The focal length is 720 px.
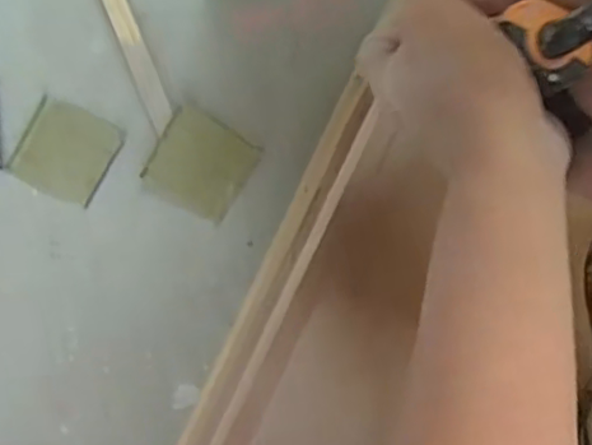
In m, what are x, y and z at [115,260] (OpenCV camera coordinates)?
(-0.239, 0.053, 0.969)

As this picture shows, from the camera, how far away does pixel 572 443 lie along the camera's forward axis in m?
0.265

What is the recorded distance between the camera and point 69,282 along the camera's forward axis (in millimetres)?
961

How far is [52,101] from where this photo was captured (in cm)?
94.4

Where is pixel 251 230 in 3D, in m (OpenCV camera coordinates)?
(-0.059, 0.012, 0.973)

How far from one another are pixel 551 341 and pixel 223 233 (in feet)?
2.376

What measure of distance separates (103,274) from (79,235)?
0.197ft

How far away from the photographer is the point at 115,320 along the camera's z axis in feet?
3.191

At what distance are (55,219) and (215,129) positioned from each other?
23.9cm

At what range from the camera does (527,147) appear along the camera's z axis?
28.1 centimetres

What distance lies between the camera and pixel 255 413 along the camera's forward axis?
0.487 meters

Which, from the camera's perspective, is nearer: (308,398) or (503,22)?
(503,22)

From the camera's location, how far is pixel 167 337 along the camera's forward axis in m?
0.982

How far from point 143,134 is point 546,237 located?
29.21 inches

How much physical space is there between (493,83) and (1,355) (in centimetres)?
83.4

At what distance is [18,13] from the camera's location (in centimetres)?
93.8

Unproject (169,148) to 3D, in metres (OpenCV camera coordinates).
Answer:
(-0.159, -0.092, 0.933)

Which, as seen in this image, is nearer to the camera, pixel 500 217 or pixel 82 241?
pixel 500 217

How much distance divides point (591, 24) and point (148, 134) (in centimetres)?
75.7

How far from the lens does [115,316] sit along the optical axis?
3.193ft

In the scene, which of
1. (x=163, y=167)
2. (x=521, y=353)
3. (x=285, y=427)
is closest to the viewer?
(x=521, y=353)

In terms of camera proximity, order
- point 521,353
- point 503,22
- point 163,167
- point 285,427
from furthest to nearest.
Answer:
point 163,167 > point 285,427 > point 503,22 > point 521,353

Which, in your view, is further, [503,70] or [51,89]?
[51,89]
